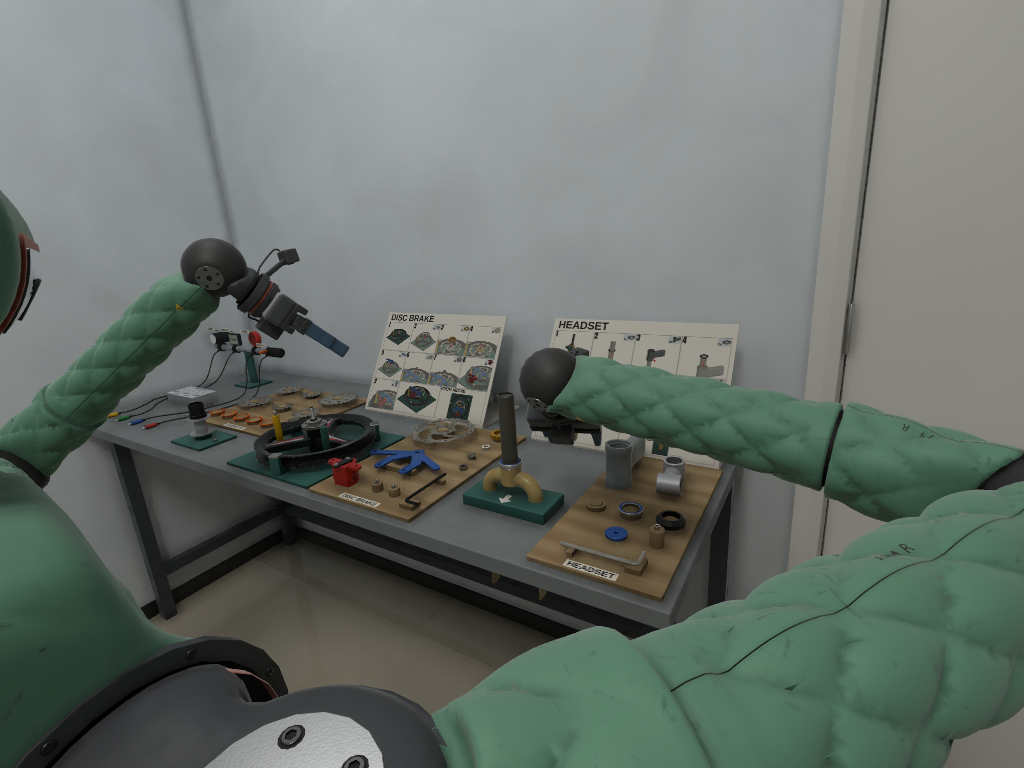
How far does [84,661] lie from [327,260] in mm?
1694

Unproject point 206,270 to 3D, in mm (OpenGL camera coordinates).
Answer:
(-441, 164, -751)

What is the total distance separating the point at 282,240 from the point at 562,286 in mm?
1113

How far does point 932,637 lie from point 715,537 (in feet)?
3.359

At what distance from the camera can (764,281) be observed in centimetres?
108.1

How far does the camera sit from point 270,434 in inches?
49.32

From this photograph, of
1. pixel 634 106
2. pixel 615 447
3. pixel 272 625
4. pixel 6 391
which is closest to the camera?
pixel 615 447

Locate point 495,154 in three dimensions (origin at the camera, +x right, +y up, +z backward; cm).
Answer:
(-4.2, 58.5, -132.4)

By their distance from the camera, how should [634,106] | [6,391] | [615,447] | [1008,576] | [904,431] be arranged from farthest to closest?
[6,391] → [634,106] → [615,447] → [904,431] → [1008,576]

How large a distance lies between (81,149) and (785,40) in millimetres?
1924

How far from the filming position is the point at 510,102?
1.265 metres

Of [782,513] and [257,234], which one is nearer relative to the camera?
[782,513]

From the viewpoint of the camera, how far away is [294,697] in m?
0.228

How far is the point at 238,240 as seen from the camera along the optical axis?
6.512 feet

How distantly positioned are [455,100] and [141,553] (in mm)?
1835

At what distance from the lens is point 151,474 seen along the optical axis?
1838 millimetres

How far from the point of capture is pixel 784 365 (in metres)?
1.104

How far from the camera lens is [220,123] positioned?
1.854 meters

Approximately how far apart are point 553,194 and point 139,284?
1445 mm

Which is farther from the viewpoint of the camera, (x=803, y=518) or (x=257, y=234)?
(x=257, y=234)

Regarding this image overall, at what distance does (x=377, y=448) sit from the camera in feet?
4.002

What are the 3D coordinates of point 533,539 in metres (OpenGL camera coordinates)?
(0.035, -0.250, -0.834)

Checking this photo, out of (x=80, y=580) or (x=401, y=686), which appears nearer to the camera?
(x=80, y=580)
